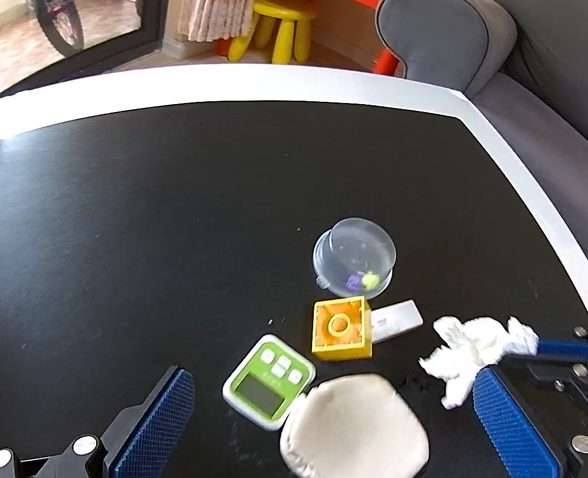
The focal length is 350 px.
For this image, determine the depth of point 346,9. In cm, please. No need to be exact. Tell me briefly. 131 centimetres from the camera.
Is point 275,388 nearer to the camera than point 132,410, or the other way round? Answer in a sentence. Point 132,410 is in front.
Let me know the depth of point 457,90. In cm, please. No need to be exact. Tell me briefly. 55 centimetres.
Work out how far point 457,90 is from point 346,9. In cm, please. No need to be exact. Answer in a sentence. I get 108 centimetres.
which one closer to camera, point 334,349 or point 76,112? Answer in a sentence. Point 334,349 is in front.
Please report the distance between the lens and point 98,277. In cm, please. No need to be exact. Answer in a sentence. It's 21 centimetres away.
